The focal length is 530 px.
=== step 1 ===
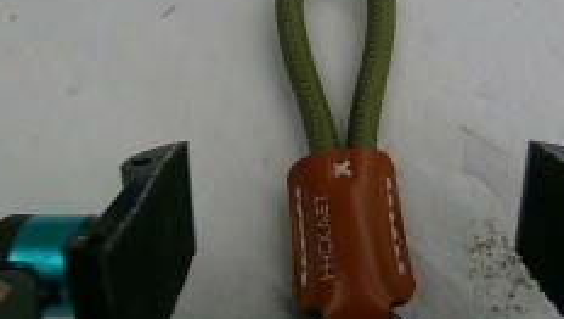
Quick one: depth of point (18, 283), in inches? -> 2.5 in.
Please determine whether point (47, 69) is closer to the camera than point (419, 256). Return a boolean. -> False
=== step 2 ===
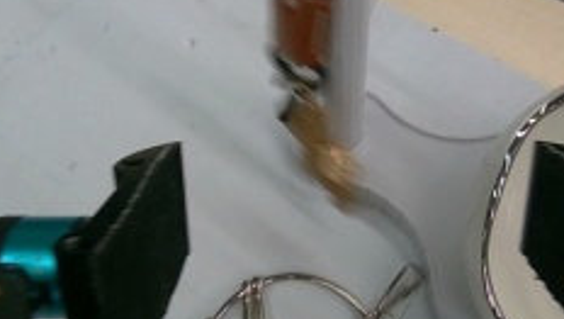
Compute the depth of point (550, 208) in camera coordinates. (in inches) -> 3.9 in.
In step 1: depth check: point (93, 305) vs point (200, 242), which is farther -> Point (200, 242).
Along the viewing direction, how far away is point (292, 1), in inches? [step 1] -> 5.3 in.
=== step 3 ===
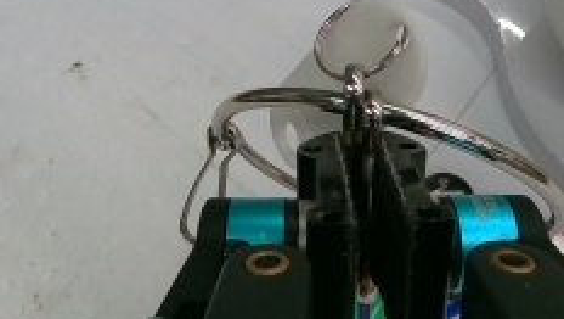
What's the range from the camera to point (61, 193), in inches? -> 9.4 in.
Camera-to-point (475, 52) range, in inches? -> 9.0 in.
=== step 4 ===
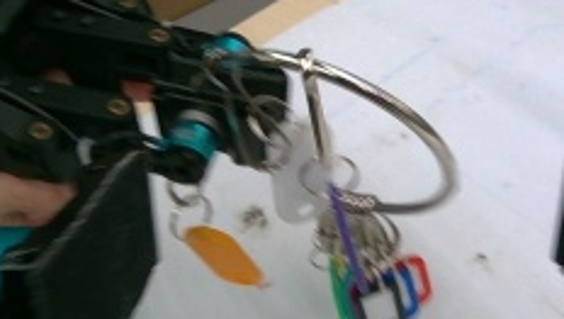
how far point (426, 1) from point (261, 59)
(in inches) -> 14.9 in.
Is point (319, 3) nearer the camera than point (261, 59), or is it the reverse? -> Point (261, 59).
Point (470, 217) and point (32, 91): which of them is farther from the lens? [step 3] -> Point (32, 91).
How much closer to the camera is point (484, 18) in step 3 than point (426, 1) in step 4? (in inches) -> 10.8 in.
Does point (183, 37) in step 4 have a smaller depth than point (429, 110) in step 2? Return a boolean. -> True
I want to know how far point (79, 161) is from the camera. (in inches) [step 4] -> 6.3 in.
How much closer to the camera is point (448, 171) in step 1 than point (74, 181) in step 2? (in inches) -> 6.9 in.
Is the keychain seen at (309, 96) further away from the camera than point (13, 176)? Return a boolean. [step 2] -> False
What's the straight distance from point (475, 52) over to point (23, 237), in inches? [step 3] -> 8.4 in.
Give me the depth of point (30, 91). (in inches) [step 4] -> 6.3 in.
